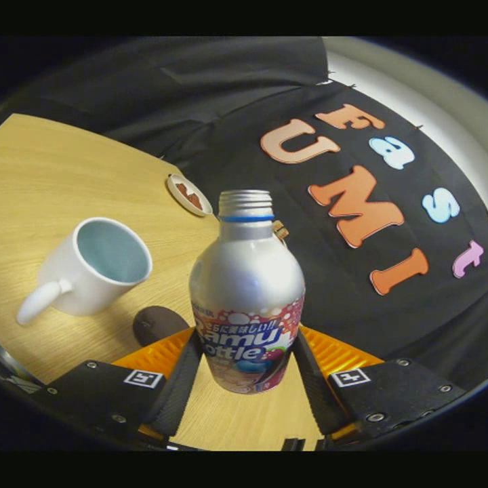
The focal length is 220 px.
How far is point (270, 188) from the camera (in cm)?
92.8
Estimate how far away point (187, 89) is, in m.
0.771
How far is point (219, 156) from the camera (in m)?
1.016
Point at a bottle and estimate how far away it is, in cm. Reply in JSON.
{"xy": [246, 299], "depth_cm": 10.3}
